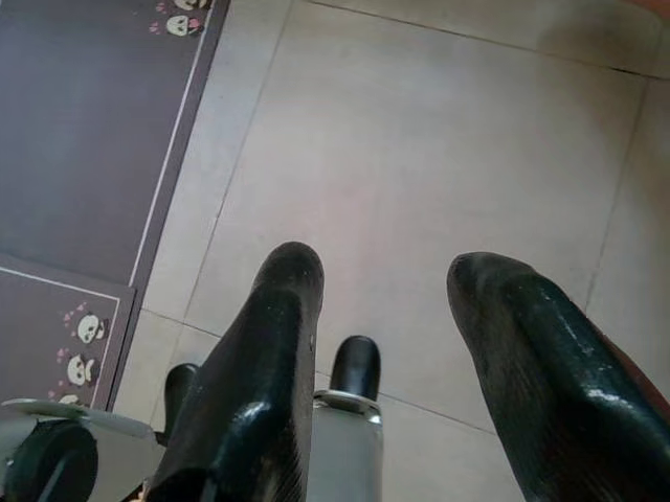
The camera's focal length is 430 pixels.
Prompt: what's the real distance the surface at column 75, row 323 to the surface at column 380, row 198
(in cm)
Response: Around 54.1 cm, point to point.

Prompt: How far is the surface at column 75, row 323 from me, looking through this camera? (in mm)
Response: Depth: 696 mm.

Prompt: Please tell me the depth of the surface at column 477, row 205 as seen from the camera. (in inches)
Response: Looks like 25.5 in.

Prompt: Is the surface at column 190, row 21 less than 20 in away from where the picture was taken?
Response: no

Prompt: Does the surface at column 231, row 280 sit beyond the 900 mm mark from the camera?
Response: no

